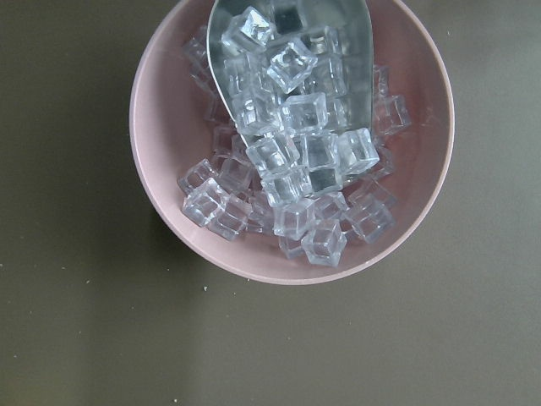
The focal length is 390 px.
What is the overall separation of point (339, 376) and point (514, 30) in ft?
1.11

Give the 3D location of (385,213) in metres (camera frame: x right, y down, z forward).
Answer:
(0.075, 0.008, 0.259)

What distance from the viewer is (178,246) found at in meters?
0.33

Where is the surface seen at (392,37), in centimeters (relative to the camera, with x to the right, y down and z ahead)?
(8.1, -11.0, 26.1)

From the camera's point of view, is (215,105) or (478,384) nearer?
(215,105)

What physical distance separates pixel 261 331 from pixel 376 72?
22.8 centimetres

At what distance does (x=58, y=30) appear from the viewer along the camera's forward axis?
32.5 cm

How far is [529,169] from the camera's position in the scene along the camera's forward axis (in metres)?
0.34

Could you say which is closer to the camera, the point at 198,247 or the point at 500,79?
the point at 198,247

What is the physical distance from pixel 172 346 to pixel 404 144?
0.824 feet

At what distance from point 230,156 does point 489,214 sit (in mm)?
232

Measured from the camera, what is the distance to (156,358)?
334 millimetres

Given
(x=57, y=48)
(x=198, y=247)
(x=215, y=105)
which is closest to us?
(x=198, y=247)

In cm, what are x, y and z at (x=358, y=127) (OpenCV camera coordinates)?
(5.6, -4.8, 25.1)

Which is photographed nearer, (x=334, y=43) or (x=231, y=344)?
(x=334, y=43)

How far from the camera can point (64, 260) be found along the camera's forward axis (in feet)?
1.08

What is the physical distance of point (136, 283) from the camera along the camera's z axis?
332mm

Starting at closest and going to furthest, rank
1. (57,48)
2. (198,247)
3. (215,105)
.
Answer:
(198,247) < (215,105) < (57,48)

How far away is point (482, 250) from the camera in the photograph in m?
0.34

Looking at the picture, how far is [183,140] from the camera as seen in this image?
0.29 m

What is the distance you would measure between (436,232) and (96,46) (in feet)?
1.08

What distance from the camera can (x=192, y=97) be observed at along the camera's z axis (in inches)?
11.62

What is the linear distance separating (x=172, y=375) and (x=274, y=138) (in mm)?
225
